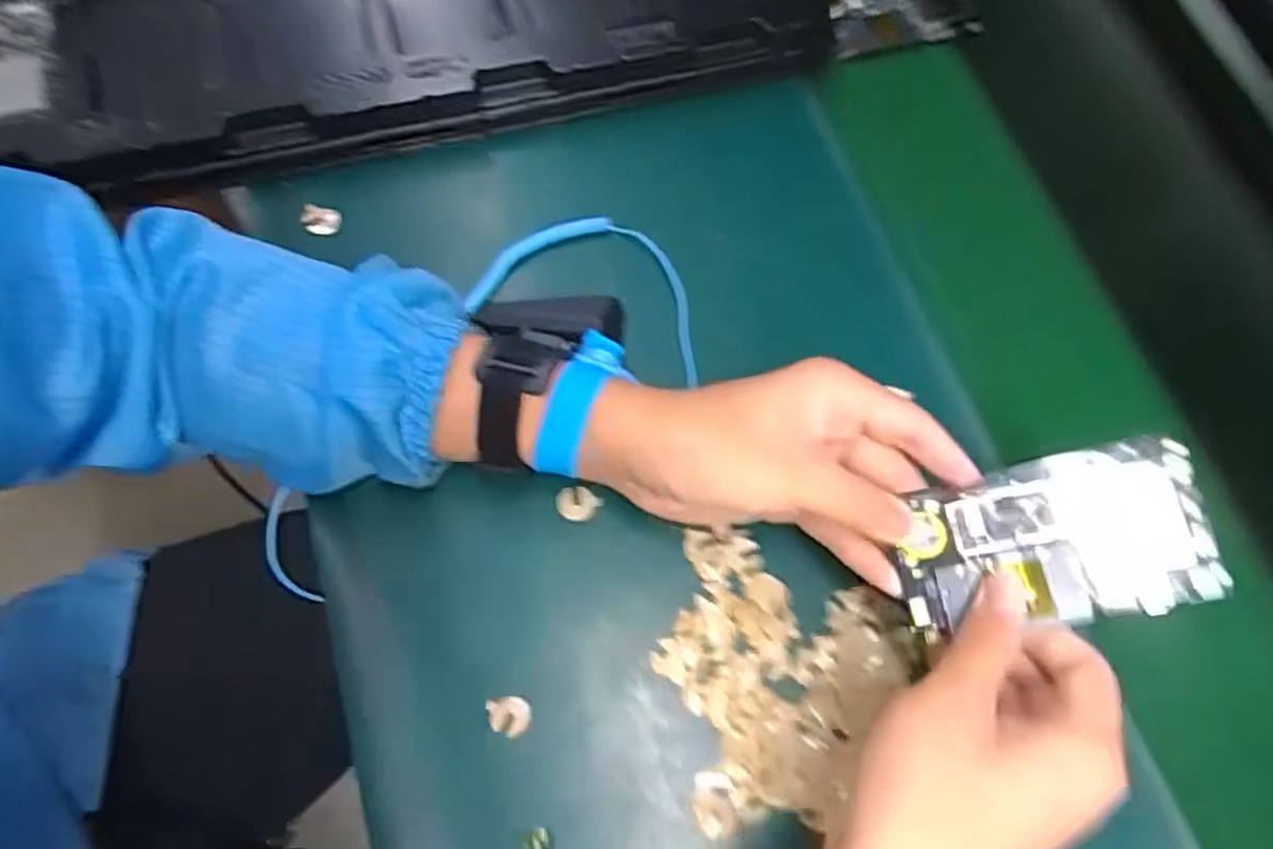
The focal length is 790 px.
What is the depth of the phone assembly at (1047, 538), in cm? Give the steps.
Opposite edges: (898, 579), (1208, 515)
Real span ≈ 13.7 cm
Apparent span = √((1208 - 898)² + (579 - 515)²) = 317 px
Depth = focal length × real span / apparent span = 790 × 13.7 / 317 = 34.1 cm
